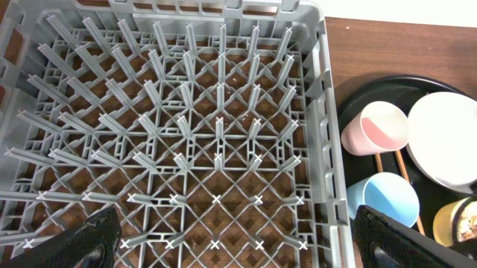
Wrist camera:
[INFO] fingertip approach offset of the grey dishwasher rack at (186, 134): 283 mm.
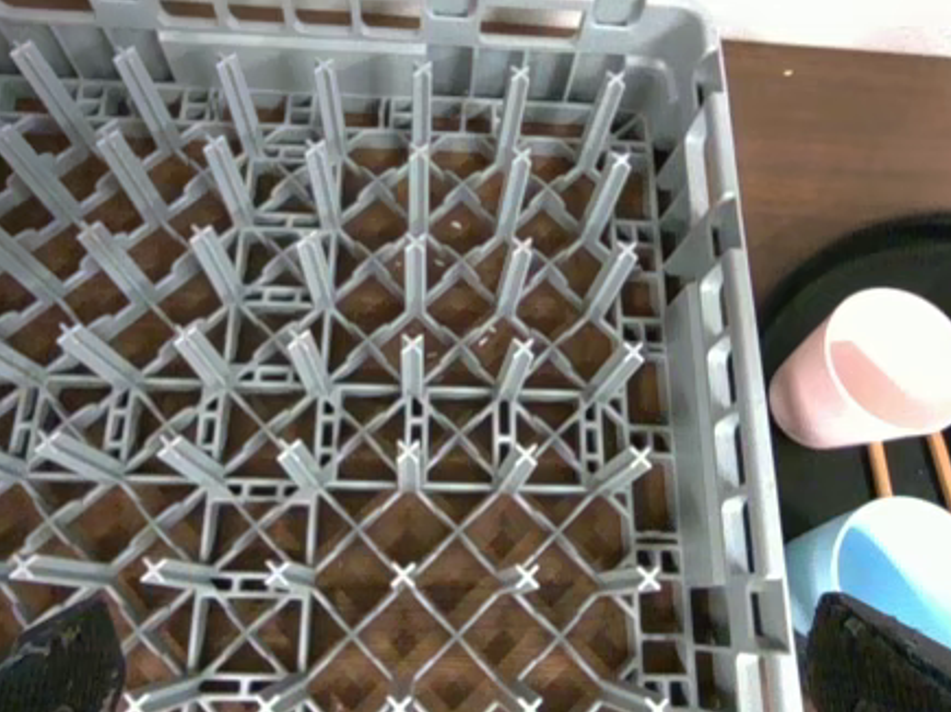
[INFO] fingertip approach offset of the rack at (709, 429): 249 mm.
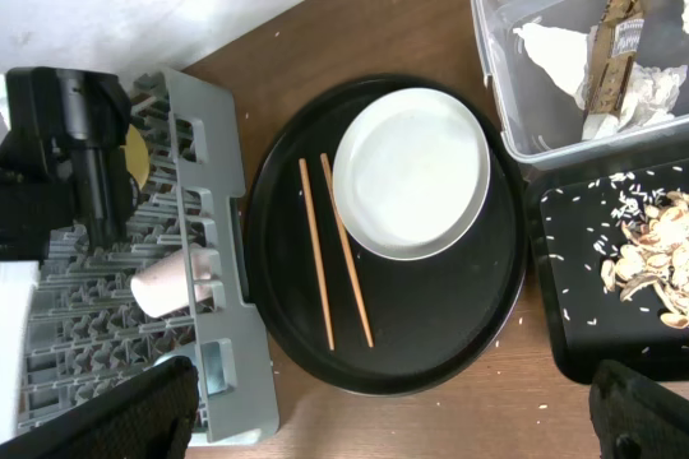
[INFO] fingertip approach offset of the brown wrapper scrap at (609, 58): 311 mm.
